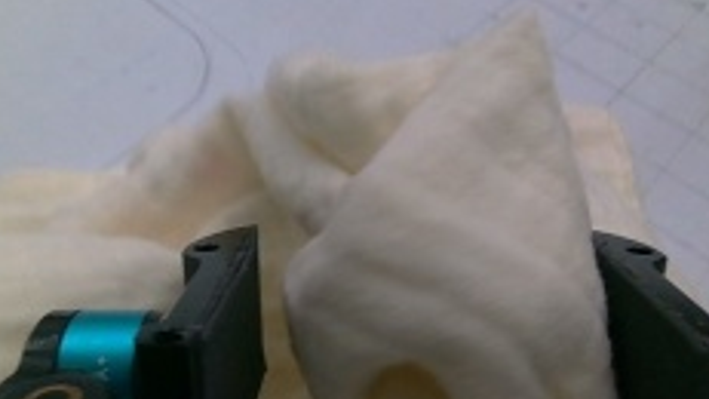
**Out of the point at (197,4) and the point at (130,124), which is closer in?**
Going with the point at (130,124).

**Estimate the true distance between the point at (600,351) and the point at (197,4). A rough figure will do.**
Somewhere around 18 cm.

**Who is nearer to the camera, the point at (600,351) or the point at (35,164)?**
The point at (600,351) is the nearer one.

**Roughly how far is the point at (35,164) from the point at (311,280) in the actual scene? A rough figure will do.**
That's roughly 11 cm.

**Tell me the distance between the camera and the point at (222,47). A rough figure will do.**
That's 21 cm.

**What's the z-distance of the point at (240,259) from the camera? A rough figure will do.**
The depth is 9 cm.

